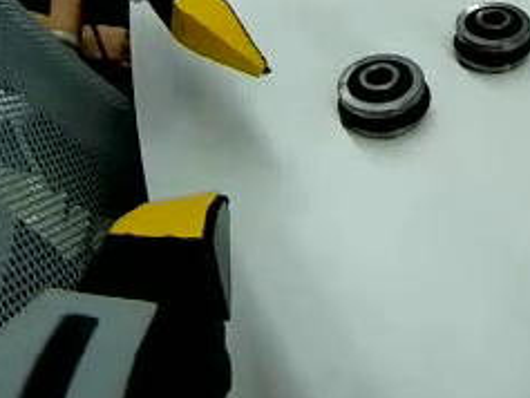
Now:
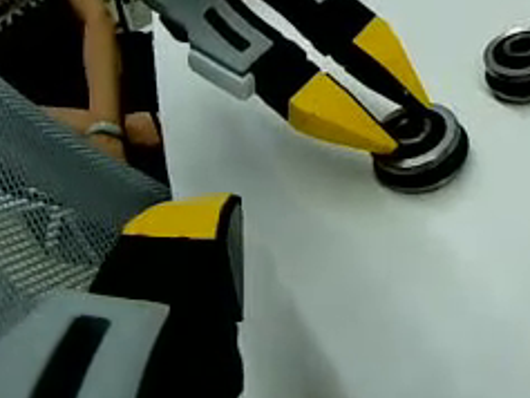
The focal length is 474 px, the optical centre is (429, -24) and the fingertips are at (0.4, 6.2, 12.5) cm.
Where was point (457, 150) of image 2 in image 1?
[419, 103]
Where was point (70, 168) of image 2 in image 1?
[43, 69]
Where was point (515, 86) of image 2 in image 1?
[480, 54]
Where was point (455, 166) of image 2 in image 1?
[414, 118]
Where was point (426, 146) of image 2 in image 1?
[390, 95]
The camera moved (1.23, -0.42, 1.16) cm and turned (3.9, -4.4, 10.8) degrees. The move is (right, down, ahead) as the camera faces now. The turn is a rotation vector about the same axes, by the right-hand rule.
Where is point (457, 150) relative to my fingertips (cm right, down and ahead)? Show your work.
In image 1: (419, 103)
Lens distortion: small
Corrected for the turn = (419, 103) rotated by (-3.9, 4.4, -10.8) degrees = (483, 135)
Shift in x = 483 - 457 = 26 px
Pixels from centre = 483 - 429 = 54 px
Depth = (focal length * move right - pixels from centre * move ahead) / shift = (474 * 1.23 - 54 * 1.16) / 26 = (583.02 - 62.64) / 26 = 520.38 / 26 = 20.0 cm
Right of the camera ≈ 1.2 cm
Down from the camera ≈ 7.7 cm
Offset = (right, down, depth) - fingertips = (1.2, 7.7, 20.0) - (0.4, 6.2, 12.5) = (0.8, 1.5, 7.5) cm
Between the fingers? no
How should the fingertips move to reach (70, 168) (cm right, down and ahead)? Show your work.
In image 1: (43, 69)
Lens distortion: too large to triangulate
Depth ≈ 18.7 cm
Right of the camera ≈ -19.6 cm
Down from the camera ≈ 10.5 cm
Offset = (right, down, depth) - fingertips = (-19.6, 10.5, 18.7) - (0.4, 6.2, 12.5) = (-20.0, 4.3, 6.2) cm
Between the fingers? no
